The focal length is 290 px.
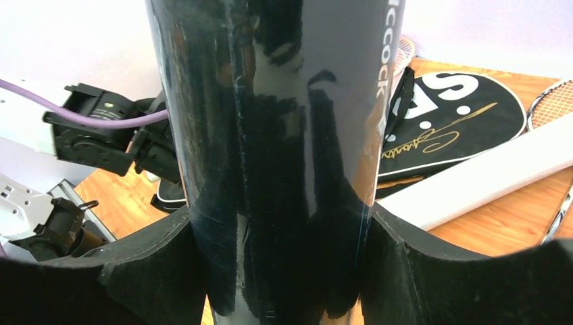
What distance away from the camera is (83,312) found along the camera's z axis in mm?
53

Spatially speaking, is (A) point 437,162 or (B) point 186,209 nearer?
(B) point 186,209

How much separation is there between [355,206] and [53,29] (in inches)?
31.91

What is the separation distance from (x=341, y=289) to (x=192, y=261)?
53mm

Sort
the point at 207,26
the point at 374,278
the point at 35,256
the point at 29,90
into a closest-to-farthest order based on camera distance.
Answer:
the point at 207,26 → the point at 374,278 → the point at 29,90 → the point at 35,256

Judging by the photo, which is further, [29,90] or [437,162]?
[437,162]

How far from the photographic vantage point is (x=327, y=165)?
0.069 metres

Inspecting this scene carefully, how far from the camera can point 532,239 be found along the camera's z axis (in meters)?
0.376

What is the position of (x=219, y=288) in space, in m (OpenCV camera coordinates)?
(-0.021, 0.042, 0.096)

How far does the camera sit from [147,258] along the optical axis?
0.070 meters

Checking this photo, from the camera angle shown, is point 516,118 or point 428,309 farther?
point 516,118

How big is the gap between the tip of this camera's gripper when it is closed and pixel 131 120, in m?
0.217

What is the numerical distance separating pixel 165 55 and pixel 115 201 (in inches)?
26.86

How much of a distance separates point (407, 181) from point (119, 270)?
48.0 cm

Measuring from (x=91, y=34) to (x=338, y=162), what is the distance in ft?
2.700

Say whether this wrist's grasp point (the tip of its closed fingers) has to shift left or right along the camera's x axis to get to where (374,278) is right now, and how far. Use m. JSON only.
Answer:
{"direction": "right", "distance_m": 0.037}

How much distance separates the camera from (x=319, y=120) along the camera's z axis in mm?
63

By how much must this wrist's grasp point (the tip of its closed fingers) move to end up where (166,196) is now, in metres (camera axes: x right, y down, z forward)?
(-0.230, 0.054, 0.433)

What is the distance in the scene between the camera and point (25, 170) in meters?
0.677

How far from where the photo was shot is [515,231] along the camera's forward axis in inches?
15.23

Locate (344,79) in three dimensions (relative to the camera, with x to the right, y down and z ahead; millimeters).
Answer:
(13, -17, 61)

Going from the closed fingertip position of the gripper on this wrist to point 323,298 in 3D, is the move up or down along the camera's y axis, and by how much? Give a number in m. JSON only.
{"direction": "down", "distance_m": 0.026}

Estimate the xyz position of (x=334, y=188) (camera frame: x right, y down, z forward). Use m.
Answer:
(0.013, 0.007, 0.073)

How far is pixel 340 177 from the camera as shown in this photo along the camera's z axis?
7.3 cm

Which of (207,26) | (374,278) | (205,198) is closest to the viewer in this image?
(207,26)

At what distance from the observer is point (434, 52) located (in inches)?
25.90

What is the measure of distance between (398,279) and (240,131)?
0.190 feet
